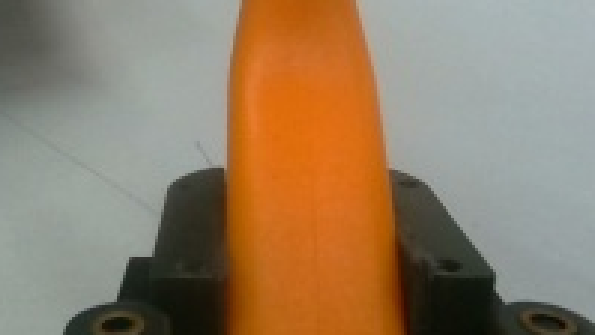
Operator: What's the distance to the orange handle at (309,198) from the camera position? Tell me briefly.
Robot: The orange handle at (309,198) lies at roughly 0.086m from the camera.
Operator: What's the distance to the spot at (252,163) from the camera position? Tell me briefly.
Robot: The spot at (252,163) lies at roughly 0.089m from the camera.
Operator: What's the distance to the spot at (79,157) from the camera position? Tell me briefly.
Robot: The spot at (79,157) lies at roughly 0.295m from the camera.
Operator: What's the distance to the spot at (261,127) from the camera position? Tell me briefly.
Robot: The spot at (261,127) lies at roughly 0.092m from the camera.
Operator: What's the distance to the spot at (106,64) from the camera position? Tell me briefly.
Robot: The spot at (106,64) lies at roughly 0.342m from the camera.
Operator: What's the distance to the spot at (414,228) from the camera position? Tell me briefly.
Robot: The spot at (414,228) lies at roughly 0.087m from the camera.
